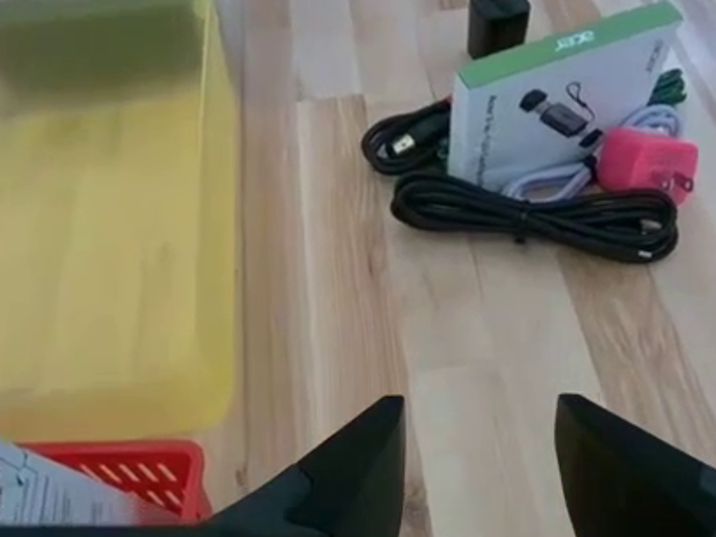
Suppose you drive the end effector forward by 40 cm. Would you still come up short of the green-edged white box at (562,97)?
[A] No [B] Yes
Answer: [A]
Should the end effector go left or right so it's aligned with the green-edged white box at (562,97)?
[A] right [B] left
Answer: [A]
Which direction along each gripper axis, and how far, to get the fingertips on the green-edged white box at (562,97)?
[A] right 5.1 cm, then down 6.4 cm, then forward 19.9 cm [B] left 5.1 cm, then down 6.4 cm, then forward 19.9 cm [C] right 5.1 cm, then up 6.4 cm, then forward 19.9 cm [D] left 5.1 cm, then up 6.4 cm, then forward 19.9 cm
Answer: [C]
